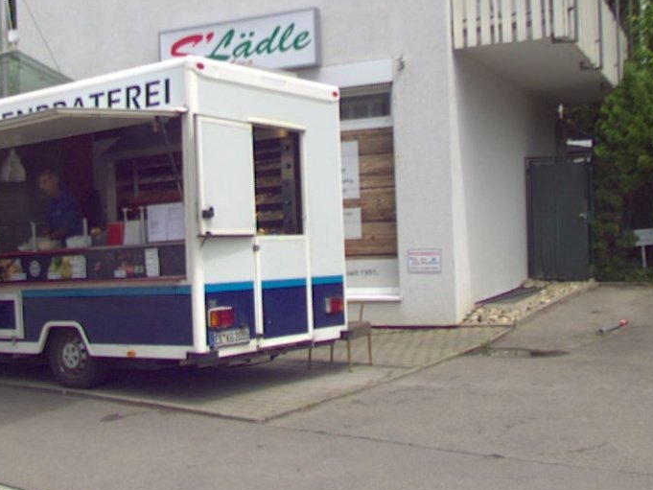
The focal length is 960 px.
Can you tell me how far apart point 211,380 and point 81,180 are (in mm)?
3329

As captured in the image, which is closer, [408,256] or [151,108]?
[151,108]

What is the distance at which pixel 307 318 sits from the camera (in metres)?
8.87

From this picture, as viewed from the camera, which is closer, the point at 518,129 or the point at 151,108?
the point at 151,108

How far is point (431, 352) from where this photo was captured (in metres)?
11.0

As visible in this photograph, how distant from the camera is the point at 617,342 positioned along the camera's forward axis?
1114cm

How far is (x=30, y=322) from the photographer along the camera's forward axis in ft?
28.5

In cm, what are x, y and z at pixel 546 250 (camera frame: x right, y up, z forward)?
(368, -10, 1678)

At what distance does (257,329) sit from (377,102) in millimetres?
5891

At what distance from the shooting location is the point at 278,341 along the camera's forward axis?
840cm

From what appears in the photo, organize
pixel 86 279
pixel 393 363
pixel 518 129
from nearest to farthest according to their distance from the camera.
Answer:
1. pixel 86 279
2. pixel 393 363
3. pixel 518 129

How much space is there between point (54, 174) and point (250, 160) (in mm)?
2410

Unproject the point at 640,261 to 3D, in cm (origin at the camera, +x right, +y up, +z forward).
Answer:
(512, -26, 1647)

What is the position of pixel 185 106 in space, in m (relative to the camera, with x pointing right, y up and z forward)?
(-1.13, 1.07, 7.58)

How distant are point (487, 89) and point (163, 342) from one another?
26.5 ft

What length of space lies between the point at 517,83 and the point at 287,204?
7.75 m

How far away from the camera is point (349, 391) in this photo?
8253mm

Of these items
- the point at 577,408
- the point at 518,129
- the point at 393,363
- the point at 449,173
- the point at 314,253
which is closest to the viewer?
the point at 577,408

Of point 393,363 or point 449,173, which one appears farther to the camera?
point 449,173

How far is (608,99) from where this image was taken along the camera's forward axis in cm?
1896

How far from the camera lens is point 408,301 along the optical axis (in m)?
12.6

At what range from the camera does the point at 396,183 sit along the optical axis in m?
12.6

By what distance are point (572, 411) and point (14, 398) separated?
4.91m
